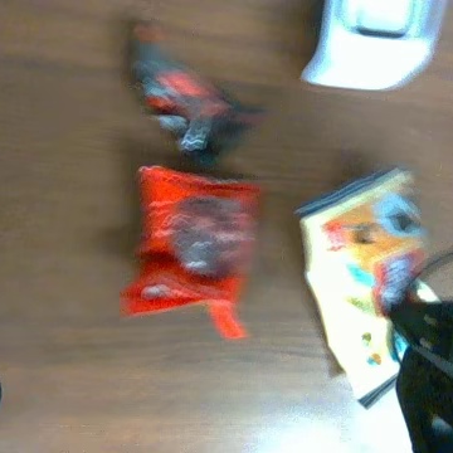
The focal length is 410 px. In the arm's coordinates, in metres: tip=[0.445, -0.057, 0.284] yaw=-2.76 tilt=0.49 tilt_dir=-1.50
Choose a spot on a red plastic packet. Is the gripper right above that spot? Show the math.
Red plastic packet: pixel (195, 249)
Spot straight below the gripper: (150, 268)
Offset right in the picture ≈ 0.038 m
Offset up in the picture ≈ 0.016 m
Picture right, in the arm's axes = (cos(yaw), sin(yaw)) = (cos(-2.76), sin(-2.76)) = (-0.928, -0.372)
Picture up, in the arm's axes = (-sin(yaw), cos(yaw)) = (0.372, -0.928)
Move = offset right × picture right + offset up × picture up = 0.038 × (-0.928, -0.372) + 0.016 × (0.372, -0.928) = (-0.029, -0.029) m
Goal = tip + move = (0.445, -0.057) + (-0.029, -0.029) = (0.416, -0.086) m
Length of the move = √((-0.029)² + (-0.029)²) = 0.041 m
Lined up (within 0.02 m)? 0.041 ≥ 0.02, so no
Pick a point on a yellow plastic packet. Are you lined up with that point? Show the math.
Yellow plastic packet: pixel (360, 222)
Spot straight below the gripper: (150, 268)
Offset right in the picture ≈ 0.213 m
Offset up in the picture ≈ 0.042 m
Picture right, in the arm's axes = (cos(yaw), sin(yaw)) = (cos(-2.76), sin(-2.76)) = (-0.928, -0.372)
Picture up, in the arm's axes = (-sin(yaw), cos(yaw)) = (0.372, -0.928)
Move = offset right × picture right + offset up × picture up = 0.213 × (-0.928, -0.372) + 0.042 × (0.372, -0.928) = (-0.182, -0.118) m
Goal = tip + move = (0.445, -0.057) + (-0.182, -0.118) = (0.263, -0.175) m
Length of the move = √((-0.182)² + (-0.118)²) = 0.217 m
Lined up (within 0.02 m)? 0.217 ≥ 0.02, so no
